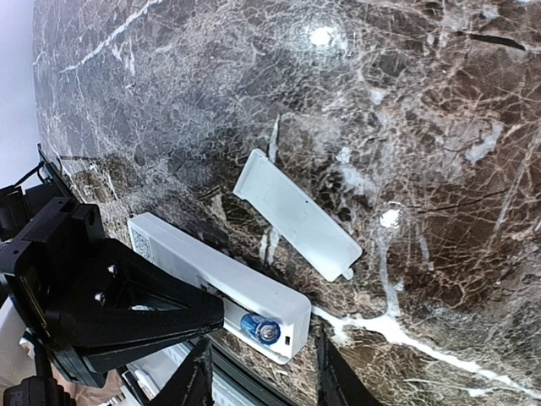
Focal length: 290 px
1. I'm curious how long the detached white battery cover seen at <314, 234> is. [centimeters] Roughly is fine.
6 cm
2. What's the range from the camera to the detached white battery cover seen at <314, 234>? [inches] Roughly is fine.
5 in
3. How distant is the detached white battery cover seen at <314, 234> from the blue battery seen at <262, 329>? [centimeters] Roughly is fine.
5 cm
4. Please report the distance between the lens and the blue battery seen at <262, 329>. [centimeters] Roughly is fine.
12 cm
